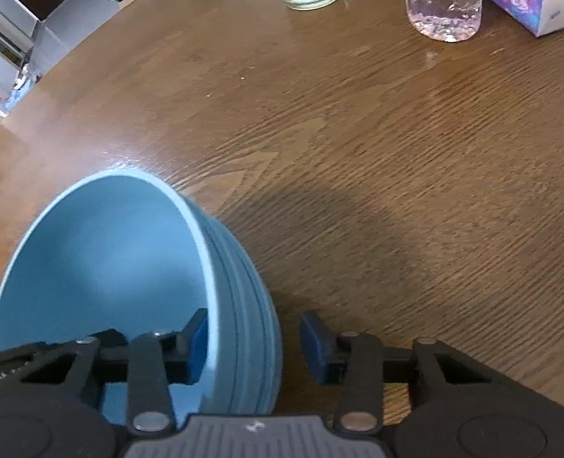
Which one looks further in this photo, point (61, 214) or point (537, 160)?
point (537, 160)

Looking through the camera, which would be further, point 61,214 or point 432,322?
point 432,322

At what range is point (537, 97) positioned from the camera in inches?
7.52

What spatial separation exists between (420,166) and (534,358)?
0.133m

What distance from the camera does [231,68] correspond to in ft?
0.959

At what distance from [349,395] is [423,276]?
0.434ft

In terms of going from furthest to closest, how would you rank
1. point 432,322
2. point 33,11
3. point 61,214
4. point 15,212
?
point 33,11, point 15,212, point 432,322, point 61,214

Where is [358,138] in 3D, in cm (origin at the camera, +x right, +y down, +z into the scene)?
(5.1, -6.0, 22.6)

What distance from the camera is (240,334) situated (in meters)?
0.099

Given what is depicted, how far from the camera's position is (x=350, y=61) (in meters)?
0.252

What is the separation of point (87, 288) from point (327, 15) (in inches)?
11.61

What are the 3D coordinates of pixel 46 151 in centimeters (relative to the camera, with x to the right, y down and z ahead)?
(-29.2, -9.8, 36.1)

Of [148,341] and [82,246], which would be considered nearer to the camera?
[148,341]

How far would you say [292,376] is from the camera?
0.605ft

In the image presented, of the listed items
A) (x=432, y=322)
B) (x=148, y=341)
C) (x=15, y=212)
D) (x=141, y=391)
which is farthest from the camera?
(x=15, y=212)

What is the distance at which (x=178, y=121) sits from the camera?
0.288 m

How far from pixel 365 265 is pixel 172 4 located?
0.425 m

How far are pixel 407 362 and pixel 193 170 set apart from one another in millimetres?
216

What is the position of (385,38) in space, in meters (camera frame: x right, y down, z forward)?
(0.087, -0.155, 0.250)

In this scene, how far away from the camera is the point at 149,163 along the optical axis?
28.2 cm

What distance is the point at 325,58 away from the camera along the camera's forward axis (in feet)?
0.857

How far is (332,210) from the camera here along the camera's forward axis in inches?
8.40

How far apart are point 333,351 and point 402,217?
0.405 feet
